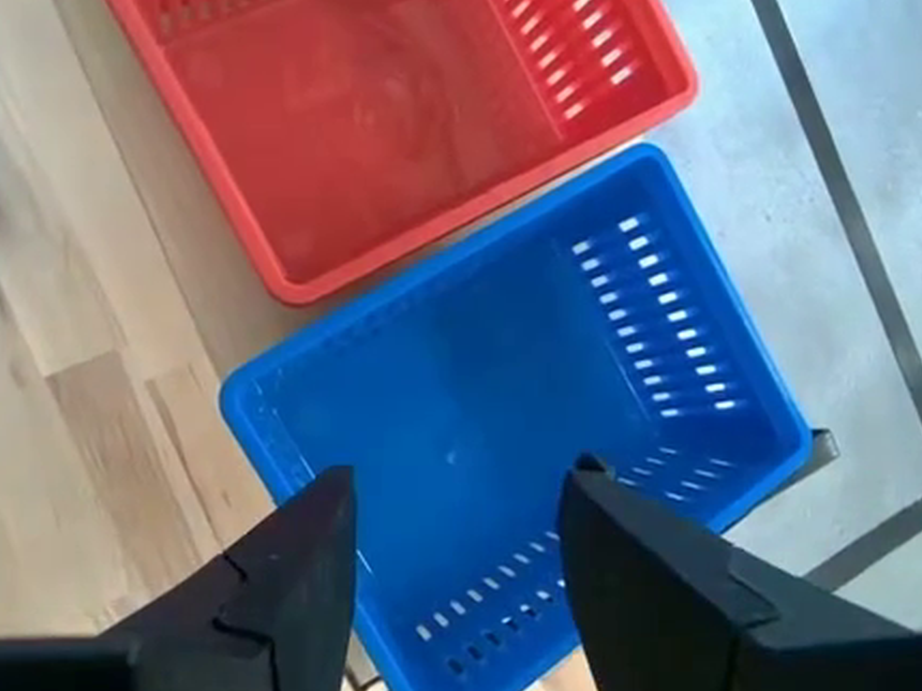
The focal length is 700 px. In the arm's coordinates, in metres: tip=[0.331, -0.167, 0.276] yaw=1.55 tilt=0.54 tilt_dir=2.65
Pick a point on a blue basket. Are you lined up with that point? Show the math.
Blue basket: at (558, 346)
Going straight down, the gripper lands at: (278, 465)
Error right in the image ≈ 0.091 m
Error up in the image ≈ 0.048 m
Image right, in the arm's axes = (cos(yaw), sin(yaw)) = (cos(1.55), sin(1.55)) = (0.021, 1.000)
Image up, in the arm's axes = (-sin(yaw), cos(yaw)) = (-1.000, 0.021)
Move = error right * image right + error up * image up = 0.091 * (0.021, 1.000) + 0.048 * (-1.000, 0.021) = (-0.046, 0.092) m
Goal = tip + move = (0.331, -0.167) + (-0.046, 0.092) = (0.285, -0.075) m
Distance to move = sqrt((-0.046)^2 + 0.092^2) = 0.103 m
Lined up (within 0.02 m)? 0.103 >= 0.02, so no
